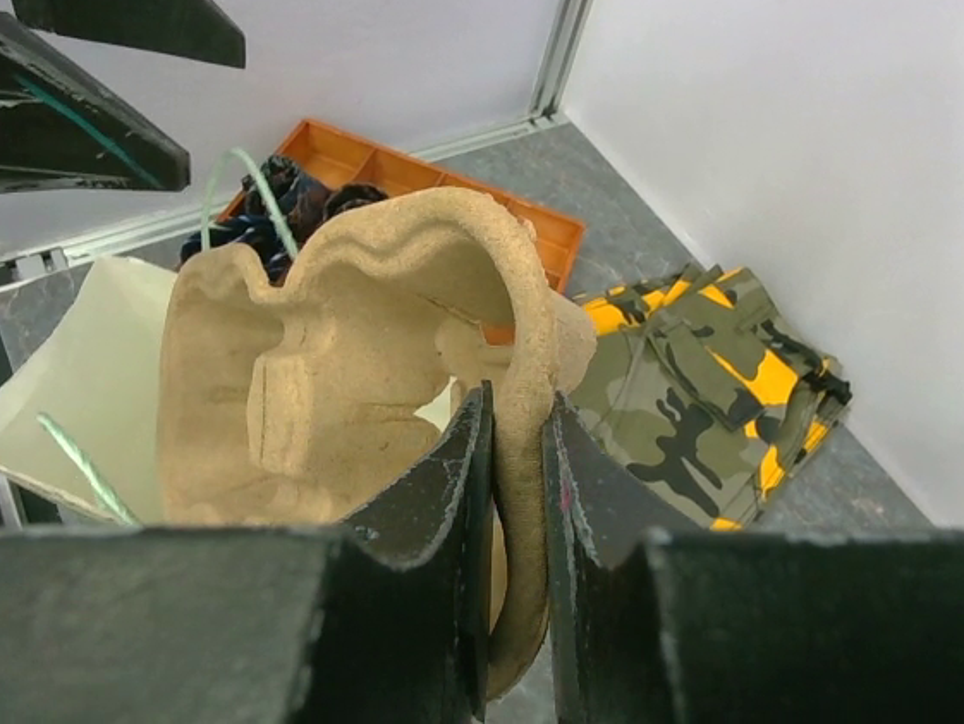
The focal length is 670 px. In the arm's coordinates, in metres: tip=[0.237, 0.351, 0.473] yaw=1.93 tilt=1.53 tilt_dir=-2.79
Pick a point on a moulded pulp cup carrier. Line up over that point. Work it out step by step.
Moulded pulp cup carrier: at (325, 380)
Where the gripper would land: (519, 406)
Gap right in the image ≈ -0.046 m
Gap up in the image ≈ 0.023 m
Image right, in the arm's axes = (cos(yaw), sin(yaw)) = (cos(1.93), sin(1.93)) = (-0.352, 0.936)
Image up, in the arm's axes = (-sin(yaw), cos(yaw)) = (-0.936, -0.352)
Move = gap right × image right + gap up × image up = -0.046 × (-0.352, 0.936) + 0.023 × (-0.936, -0.352) = (-0.005, -0.051) m
New position = tip + move = (0.237, 0.351) + (-0.005, -0.051) = (0.232, 0.300) m
Length of the move = √((-0.005)² + (-0.051)²) = 0.051 m
Lined up before the move (within 0.02 m)? 0.051 ≥ 0.02, so no
